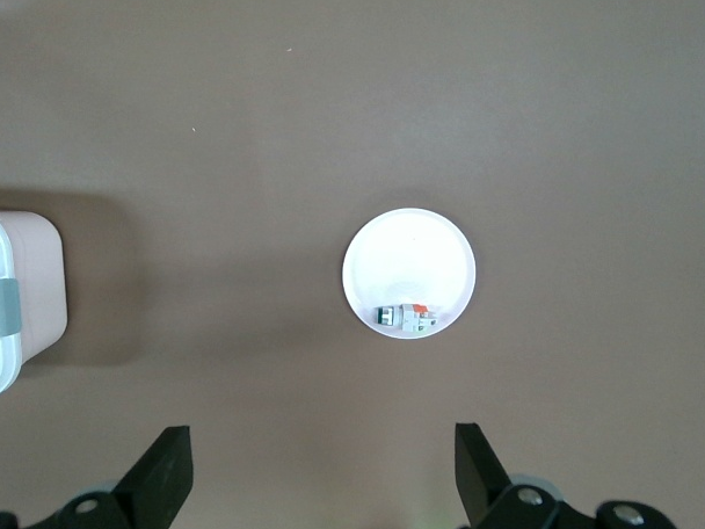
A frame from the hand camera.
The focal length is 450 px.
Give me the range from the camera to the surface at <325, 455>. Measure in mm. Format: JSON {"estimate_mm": 691}
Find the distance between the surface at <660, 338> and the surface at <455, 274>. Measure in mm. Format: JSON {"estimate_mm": 321}
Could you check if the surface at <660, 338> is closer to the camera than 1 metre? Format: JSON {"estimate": true}
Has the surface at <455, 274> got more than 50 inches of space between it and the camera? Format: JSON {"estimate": false}
